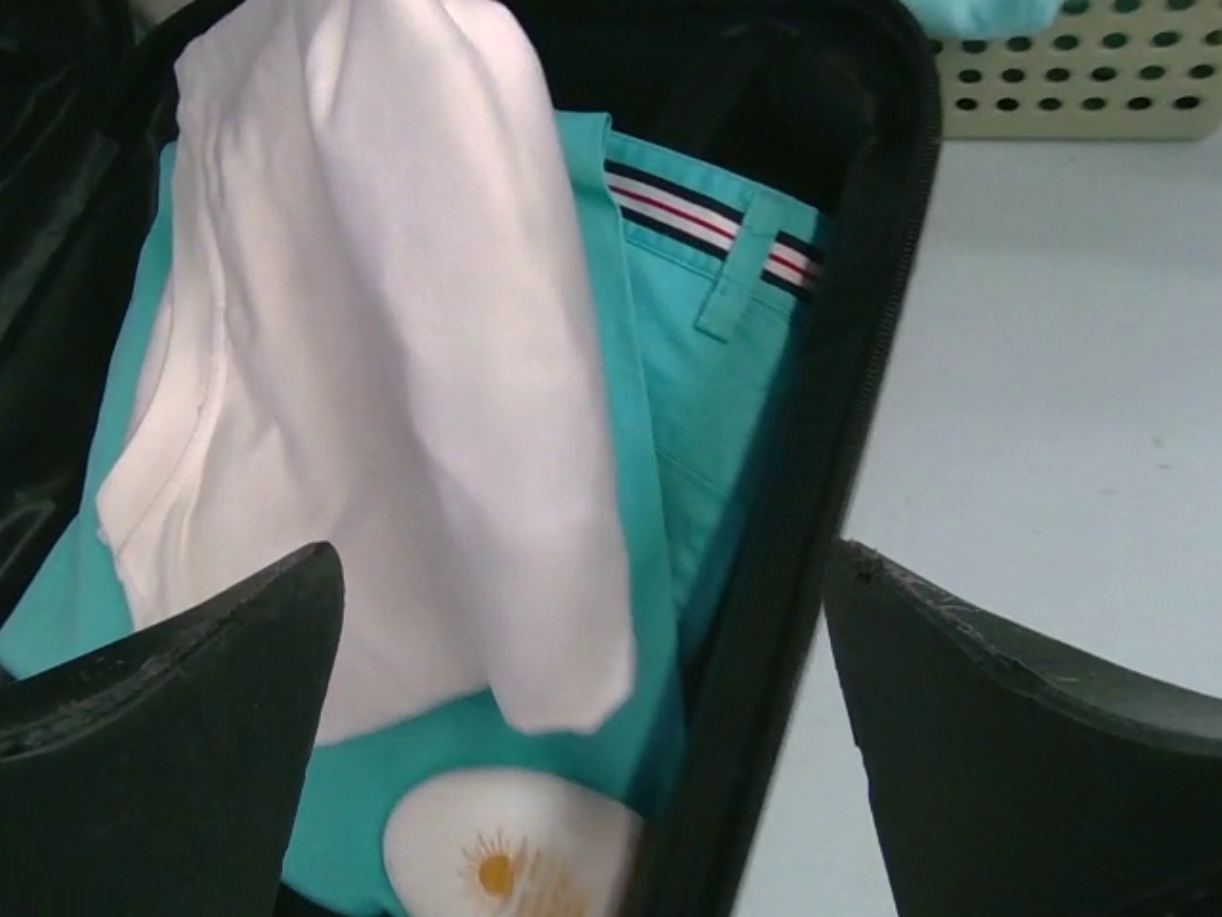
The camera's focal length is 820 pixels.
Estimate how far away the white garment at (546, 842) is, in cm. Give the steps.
Real span: about 8.0 cm
Edge pixels: (382, 842), (636, 842)
Apparent span = 636 - 382 = 254 px
Distance = focal length * real span / apparent span = 820 * 8.0 / 254 = 25.8 cm
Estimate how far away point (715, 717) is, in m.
0.225
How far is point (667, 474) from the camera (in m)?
0.287
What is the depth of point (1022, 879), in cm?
8.2
